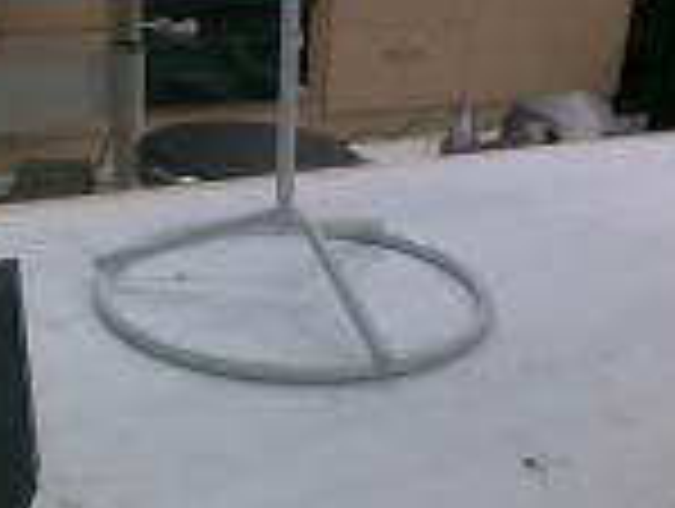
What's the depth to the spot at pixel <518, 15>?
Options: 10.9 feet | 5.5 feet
10.9 feet
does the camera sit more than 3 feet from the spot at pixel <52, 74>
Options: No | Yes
Yes
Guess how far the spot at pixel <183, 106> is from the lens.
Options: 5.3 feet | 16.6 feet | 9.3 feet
9.3 feet
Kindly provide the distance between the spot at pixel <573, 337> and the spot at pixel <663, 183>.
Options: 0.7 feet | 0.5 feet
0.7 feet
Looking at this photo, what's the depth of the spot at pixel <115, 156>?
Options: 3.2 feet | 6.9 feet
6.9 feet
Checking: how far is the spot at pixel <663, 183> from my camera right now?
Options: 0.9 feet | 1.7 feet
1.7 feet
